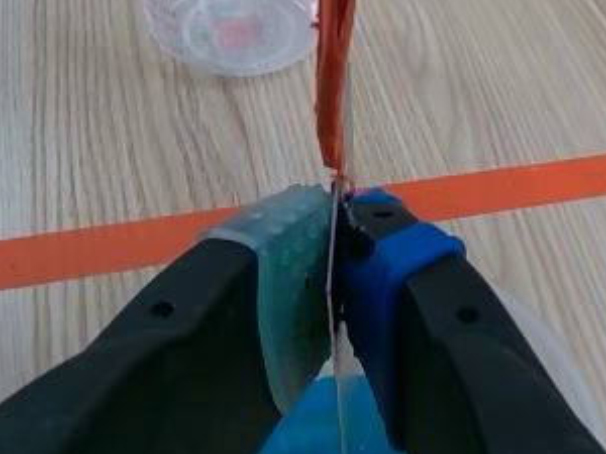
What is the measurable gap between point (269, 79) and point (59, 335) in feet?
0.434

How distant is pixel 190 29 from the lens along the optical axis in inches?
11.90

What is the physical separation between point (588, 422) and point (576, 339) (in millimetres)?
30

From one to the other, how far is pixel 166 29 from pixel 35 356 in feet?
0.427

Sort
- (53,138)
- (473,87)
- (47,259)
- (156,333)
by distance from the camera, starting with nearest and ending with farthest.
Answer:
(156,333)
(47,259)
(53,138)
(473,87)

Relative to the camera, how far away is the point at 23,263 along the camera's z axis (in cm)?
28.0

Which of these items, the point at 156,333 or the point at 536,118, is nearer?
the point at 156,333

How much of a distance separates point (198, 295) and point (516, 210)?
0.223 metres

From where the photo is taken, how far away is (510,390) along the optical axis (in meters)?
0.074

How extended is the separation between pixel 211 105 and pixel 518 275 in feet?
0.452

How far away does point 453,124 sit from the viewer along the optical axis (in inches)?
12.58

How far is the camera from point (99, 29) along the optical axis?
0.344m

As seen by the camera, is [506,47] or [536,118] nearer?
[536,118]

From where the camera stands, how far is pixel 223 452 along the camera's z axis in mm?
97

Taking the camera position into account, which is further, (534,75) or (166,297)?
(534,75)

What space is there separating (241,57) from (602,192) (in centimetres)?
15.2

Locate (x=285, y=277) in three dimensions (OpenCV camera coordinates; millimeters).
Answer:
(-2, 7, 110)

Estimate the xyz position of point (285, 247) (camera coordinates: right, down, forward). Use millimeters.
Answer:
(-2, 3, 109)

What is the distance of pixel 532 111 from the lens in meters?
0.324

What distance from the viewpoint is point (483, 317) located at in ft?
0.290

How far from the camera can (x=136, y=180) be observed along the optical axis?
0.985 ft

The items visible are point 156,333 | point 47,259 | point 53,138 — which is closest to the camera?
point 156,333

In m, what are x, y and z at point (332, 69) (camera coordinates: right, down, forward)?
(0.004, -0.022, 0.110)
